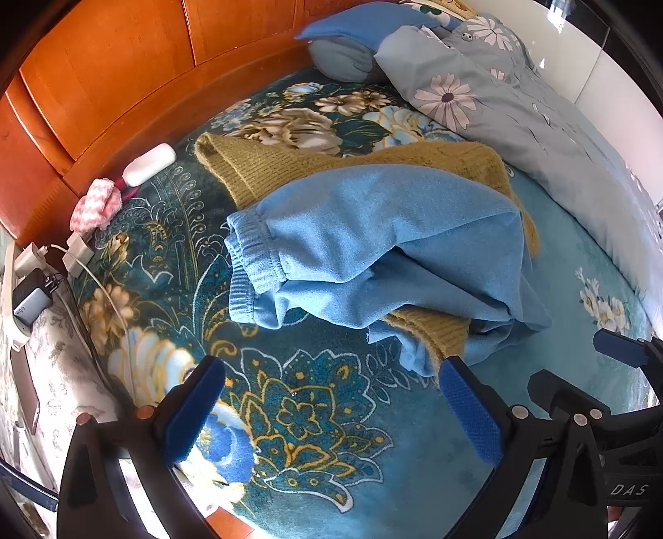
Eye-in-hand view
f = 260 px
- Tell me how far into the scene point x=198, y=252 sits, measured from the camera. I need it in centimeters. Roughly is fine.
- 27 centimeters
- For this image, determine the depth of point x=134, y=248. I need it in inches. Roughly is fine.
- 10 inches
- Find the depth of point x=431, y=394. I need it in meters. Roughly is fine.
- 0.22 meters
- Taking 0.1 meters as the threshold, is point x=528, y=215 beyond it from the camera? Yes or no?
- Yes
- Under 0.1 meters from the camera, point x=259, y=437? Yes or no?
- No
